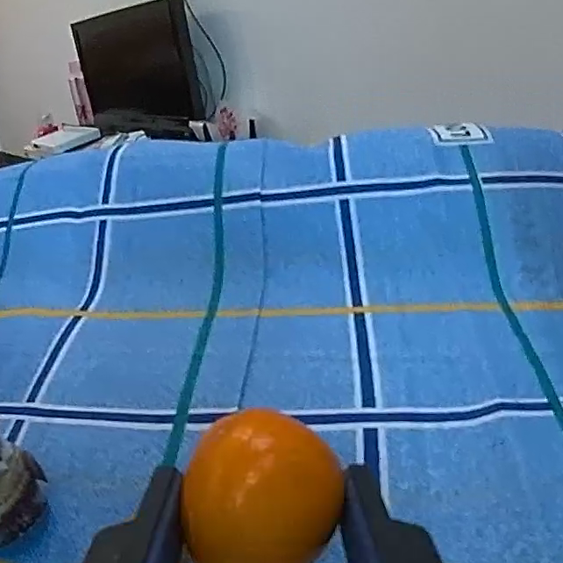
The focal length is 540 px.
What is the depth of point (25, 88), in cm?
296.6
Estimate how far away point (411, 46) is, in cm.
114.0
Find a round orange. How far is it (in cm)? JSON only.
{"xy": [261, 502], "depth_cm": 10.0}
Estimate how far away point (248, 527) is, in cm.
9.9
